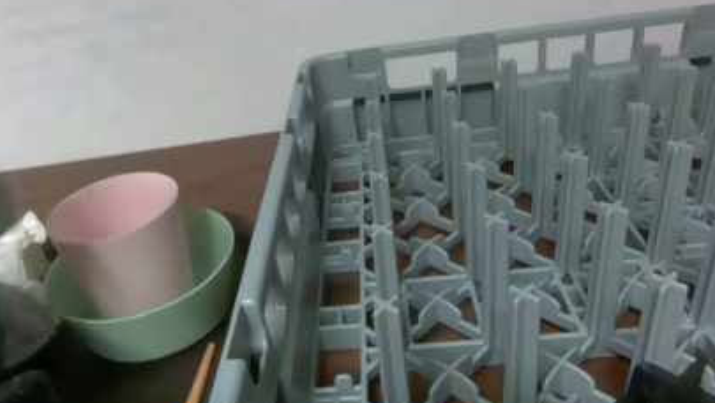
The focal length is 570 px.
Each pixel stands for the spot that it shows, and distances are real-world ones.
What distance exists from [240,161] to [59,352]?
0.26 meters

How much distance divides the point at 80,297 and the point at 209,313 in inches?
3.28

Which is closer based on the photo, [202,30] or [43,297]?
[43,297]

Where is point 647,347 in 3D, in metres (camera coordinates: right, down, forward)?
(0.121, 0.061, 0.245)

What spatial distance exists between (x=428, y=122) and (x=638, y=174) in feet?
0.64

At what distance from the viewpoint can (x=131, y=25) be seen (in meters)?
0.56

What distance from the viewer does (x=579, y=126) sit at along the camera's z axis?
0.49 m

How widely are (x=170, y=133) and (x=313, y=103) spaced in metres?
0.22

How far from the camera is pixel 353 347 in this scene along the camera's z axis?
0.33 metres

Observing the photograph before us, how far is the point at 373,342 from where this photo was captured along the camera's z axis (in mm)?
320

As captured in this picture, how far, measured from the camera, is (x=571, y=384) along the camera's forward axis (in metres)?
0.28

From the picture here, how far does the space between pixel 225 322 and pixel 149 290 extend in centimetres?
5.8

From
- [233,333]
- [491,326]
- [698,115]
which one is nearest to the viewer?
[233,333]

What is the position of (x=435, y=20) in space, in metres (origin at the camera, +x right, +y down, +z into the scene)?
(0.076, -0.179, 0.573)

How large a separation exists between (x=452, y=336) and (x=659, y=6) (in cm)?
43.8

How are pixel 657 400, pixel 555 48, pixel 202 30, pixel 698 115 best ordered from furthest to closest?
pixel 202 30 > pixel 555 48 > pixel 698 115 > pixel 657 400

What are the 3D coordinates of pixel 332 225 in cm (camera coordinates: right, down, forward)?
(-1.9, 1.8, 42.2)

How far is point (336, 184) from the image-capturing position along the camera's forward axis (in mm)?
485

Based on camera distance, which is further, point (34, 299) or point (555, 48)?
point (555, 48)

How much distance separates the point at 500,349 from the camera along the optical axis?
0.30 m

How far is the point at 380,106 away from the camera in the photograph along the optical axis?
0.52 m

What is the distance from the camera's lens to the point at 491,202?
0.44m

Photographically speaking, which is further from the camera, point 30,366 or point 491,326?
point 30,366
